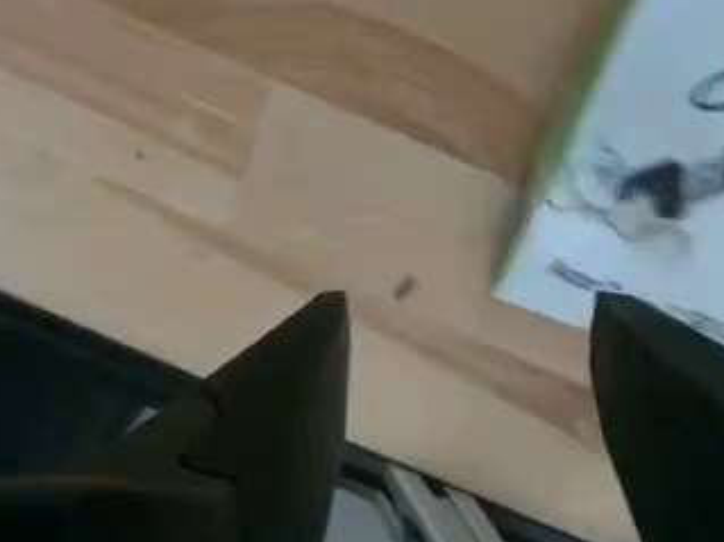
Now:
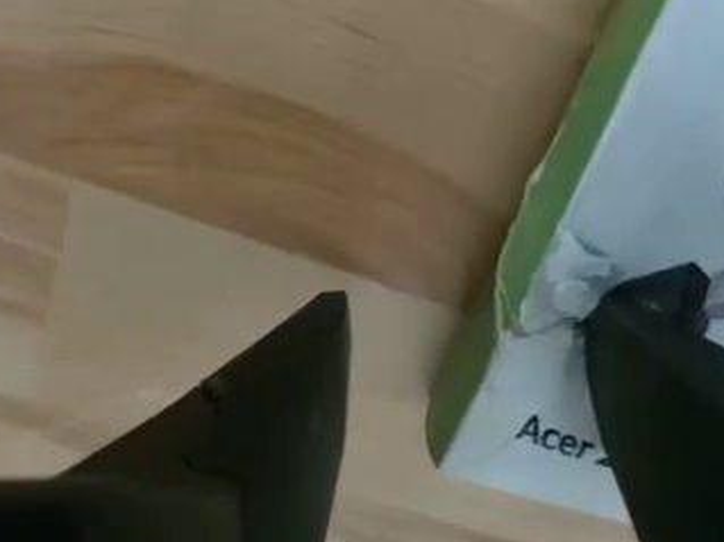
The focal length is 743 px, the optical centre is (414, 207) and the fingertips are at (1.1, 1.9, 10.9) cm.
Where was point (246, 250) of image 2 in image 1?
[378, 134]
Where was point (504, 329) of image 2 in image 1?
[542, 201]
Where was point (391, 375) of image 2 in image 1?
[467, 227]
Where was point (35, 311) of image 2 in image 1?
[236, 168]
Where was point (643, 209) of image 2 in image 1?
[637, 116]
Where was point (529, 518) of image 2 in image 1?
[564, 349]
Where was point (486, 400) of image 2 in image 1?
[531, 247]
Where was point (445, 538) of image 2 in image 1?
[504, 364]
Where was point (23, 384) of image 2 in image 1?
[224, 219]
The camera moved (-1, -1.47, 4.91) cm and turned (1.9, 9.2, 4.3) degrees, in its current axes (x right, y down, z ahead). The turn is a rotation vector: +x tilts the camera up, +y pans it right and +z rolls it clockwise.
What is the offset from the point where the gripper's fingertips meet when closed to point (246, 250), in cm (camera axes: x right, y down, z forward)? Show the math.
Match in image 1: (378, 134)
Lens distortion: small
Without the rotation = (378, 134) rotated by (-1.9, -9.2, -4.3) degrees = (252, 165)
Disparity in y = 165 - 250 = -85 px
Pixels from centre = 165 - 207 = -42 px
Depth = (focal length × move down - pixels from centre × move ahead) / disparity = (743 × (-1.47) - (-42) × 4.91) / (-85) = (-1092.21 - (-206.22)) / (-85) = -885.99 / (-85) = 10.4 cm
Right of the camera = (x - centre x) × depth / focal length = (246 - 414) × 10.4 / 743 = -2.4 cm
Down from the camera = (y - centre y) × depth / focal length = (250 - 207) × 10.4 / 743 = 0.6 cm
From the fingertips = (right, down, depth) - fingertips = (-2.4, 0.6, 10.4) - (1.1, 1.9, 10.9) = (-3.5, -1.3, -0.5) cm
If I closed now, would that point be between the fingertips? maybe
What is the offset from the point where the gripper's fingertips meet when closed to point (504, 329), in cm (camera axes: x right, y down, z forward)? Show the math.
Match in image 1: (542, 201)
Lens distortion: small
Without the rotation = (542, 201) rotated by (-1.9, -9.2, -4.3) degrees = (422, 221)
Disparity in y = 221 - 329 = -108 px
Pixels from centre = 221 - 207 = 14 px
Depth = (focal length × move down - pixels from centre × move ahead) / disparity = (743 × (-1.47) - 14 × 4.91) / (-108) = (-1092.21 - 68.74) / (-108) = -1160.95 / (-108) = 10.7 cm
Right of the camera = (x - centre x) × depth / focal length = (504 - 414) × 10.7 / 743 = 1.3 cm
Down from the camera = (y - centre y) × depth / focal length = (329 - 207) × 10.7 / 743 = 1.8 cm
From the fingertips = (right, down, depth) - fingertips = (1.3, 1.8, 10.7) - (1.1, 1.9, 10.9) = (0.2, -0.1, -0.2) cm
If I closed now, would that point be between the fingertips? yes
